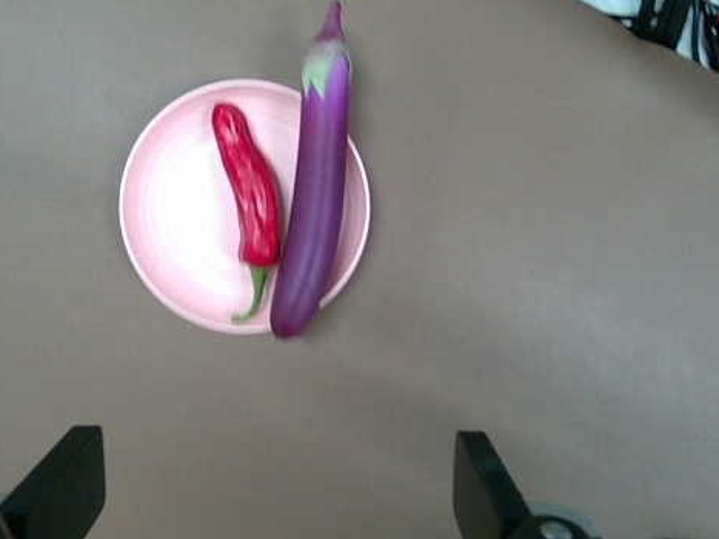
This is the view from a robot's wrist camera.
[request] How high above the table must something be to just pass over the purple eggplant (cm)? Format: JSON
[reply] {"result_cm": 6.6}
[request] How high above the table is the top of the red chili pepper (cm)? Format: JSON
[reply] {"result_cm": 3.9}
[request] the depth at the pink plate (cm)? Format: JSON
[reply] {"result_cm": 48.8}
